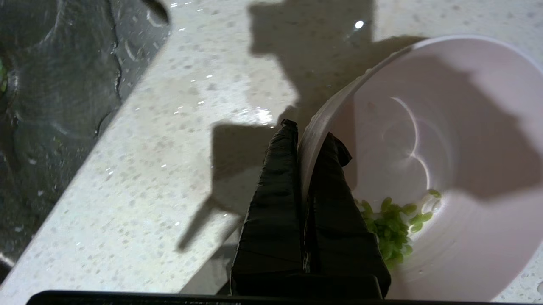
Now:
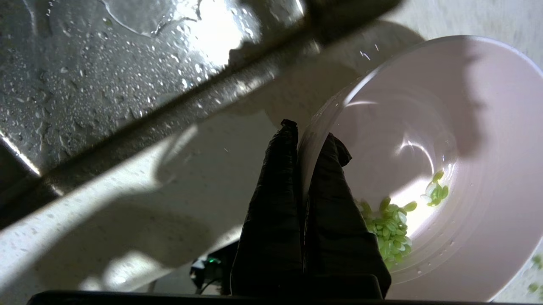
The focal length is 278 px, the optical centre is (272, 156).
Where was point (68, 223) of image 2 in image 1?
out of view
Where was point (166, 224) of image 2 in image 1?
out of view
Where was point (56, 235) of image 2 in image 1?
out of view
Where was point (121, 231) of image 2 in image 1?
out of view
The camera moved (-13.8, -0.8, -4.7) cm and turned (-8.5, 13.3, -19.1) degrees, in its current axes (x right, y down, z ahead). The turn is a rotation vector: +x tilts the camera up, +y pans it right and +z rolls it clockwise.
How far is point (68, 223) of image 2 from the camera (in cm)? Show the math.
In image 1: out of view, so can't triangulate
Estimated depth ≈ 21.7 cm
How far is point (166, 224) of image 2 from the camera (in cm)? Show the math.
In image 1: out of view, so can't triangulate
Estimated depth ≈ 22.4 cm
